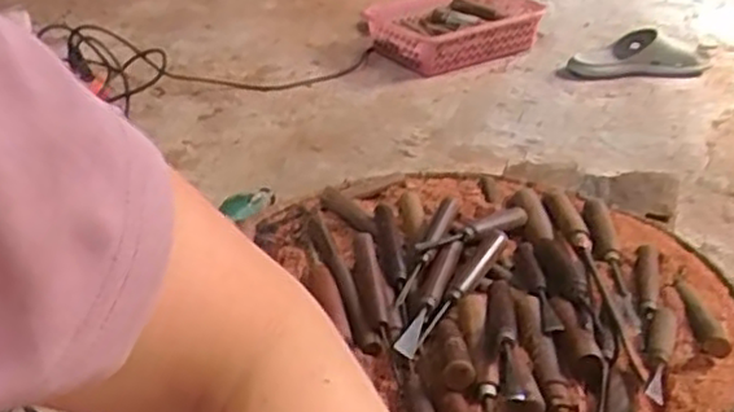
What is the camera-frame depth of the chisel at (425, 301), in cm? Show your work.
Edge pixels: (456, 241), (402, 355)
Actual span across the line of sight ≈ 12.2 cm
Span in the image = √((456 − 402)² + (355 − 241)²) = 126 px
Focal length ≈ 770 px
Depth = focal length × actual span / span in the image = 770 × 12.2 / 126 = 74.6 cm
